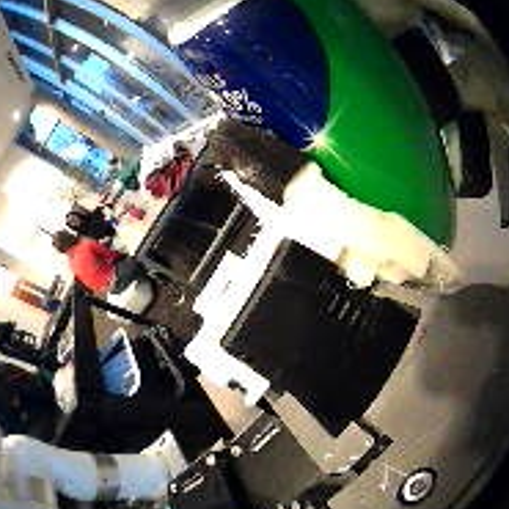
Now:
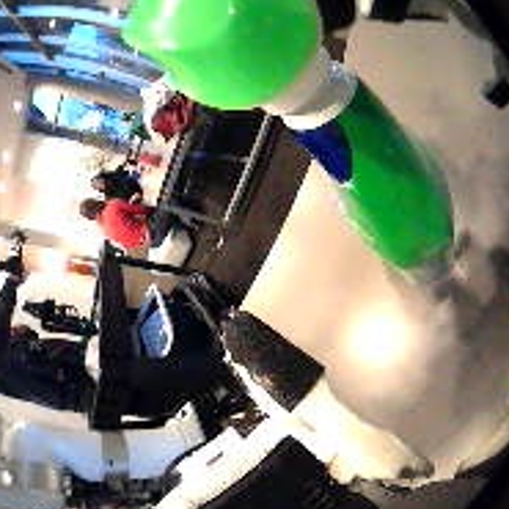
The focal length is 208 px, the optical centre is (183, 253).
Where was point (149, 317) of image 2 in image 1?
[111, 359]
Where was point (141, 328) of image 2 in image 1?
[103, 368]
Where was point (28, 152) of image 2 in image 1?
[10, 164]
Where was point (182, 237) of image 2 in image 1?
[145, 288]
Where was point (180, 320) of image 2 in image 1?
[143, 366]
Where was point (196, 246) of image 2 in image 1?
[157, 299]
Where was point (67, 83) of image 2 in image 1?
[67, 110]
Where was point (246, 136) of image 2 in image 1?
[220, 208]
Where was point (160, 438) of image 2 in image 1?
[145, 462]
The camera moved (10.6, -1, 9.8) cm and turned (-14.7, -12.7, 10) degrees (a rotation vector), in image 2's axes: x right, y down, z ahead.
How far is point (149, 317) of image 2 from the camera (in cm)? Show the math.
Match in image 1: (111, 359)
Lens distortion: too large to triangulate
Estimated depth ≈ 99.3 cm
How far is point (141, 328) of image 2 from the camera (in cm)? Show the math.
Match in image 1: (103, 368)
Lens distortion: too large to triangulate
Estimated depth ≈ 100.8 cm
